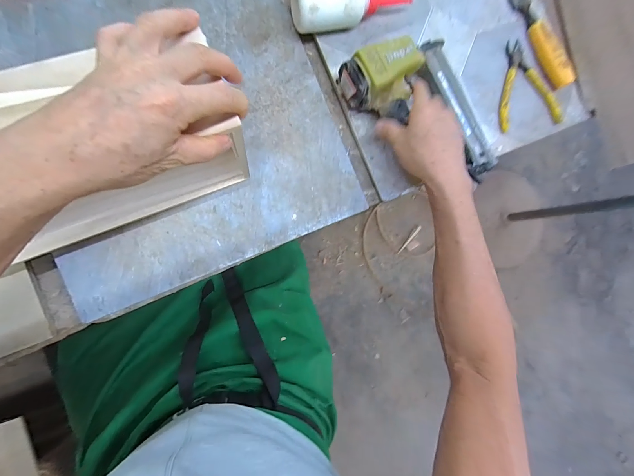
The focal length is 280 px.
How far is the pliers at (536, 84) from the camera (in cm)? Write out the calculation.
Edge pixels: (508, 41), (508, 131)
Real size across the line of sight ≈ 14.5 cm
Size in the image = 131 − 41 = 90 px
Depth = focal length × real size ÷ size in the image = 280 × 14.5 ÷ 90 = 45.1 cm
